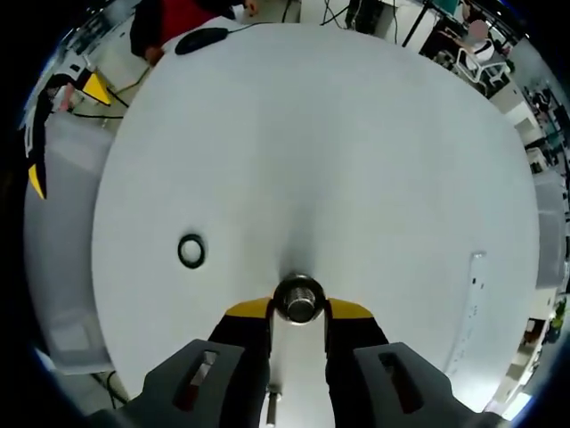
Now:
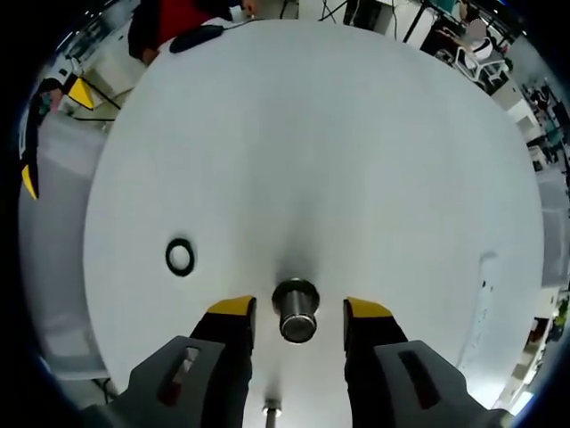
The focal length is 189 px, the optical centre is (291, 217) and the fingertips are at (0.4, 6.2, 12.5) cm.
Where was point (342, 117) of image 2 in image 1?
[340, 122]
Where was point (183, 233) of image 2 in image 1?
[194, 228]
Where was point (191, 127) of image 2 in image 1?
[198, 129]
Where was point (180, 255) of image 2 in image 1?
[191, 249]
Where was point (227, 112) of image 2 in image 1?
[233, 115]
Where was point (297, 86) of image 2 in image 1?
[298, 91]
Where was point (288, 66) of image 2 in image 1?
[289, 70]
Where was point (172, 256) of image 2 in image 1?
[183, 250]
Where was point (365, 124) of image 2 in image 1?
[362, 129]
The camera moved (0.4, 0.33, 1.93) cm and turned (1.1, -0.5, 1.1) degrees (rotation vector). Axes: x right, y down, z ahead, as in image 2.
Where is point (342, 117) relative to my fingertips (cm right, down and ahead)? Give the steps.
In image 1: (340, 122)
Lens distortion: too large to triangulate
Estimated depth ≈ 17.2 cm
Right of the camera ≈ 5.2 cm
Down from the camera ≈ -10.4 cm
Offset = (right, down, depth) − fingertips = (5.2, -10.4, 17.2) − (0.4, 6.2, 12.5) = (4.8, -16.6, 4.7) cm
Between the fingers? no
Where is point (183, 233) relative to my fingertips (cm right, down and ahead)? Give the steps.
In image 1: (194, 228)
Lens distortion: too large to triangulate
Estimated depth ≈ 15.1 cm
Right of the camera ≈ -9.9 cm
Down from the camera ≈ 1.4 cm
Offset = (right, down, depth) − fingertips = (-9.9, 1.4, 15.1) − (0.4, 6.2, 12.5) = (-10.3, -4.8, 2.6) cm
Between the fingers? no
